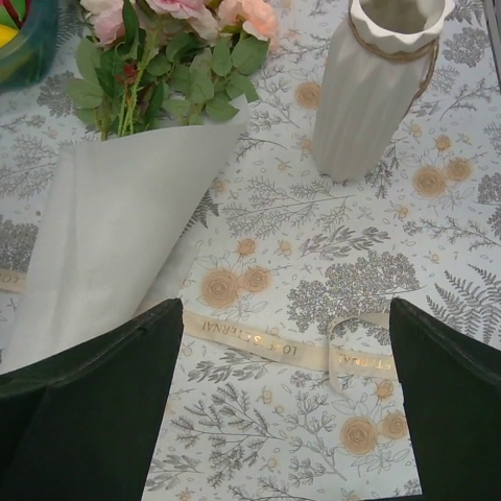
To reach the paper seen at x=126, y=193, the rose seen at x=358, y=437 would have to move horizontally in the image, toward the left.
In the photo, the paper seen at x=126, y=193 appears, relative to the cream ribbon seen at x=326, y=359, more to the left.
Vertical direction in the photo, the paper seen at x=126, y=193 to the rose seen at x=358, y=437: down.
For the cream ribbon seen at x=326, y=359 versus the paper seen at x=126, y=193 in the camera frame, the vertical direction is down.
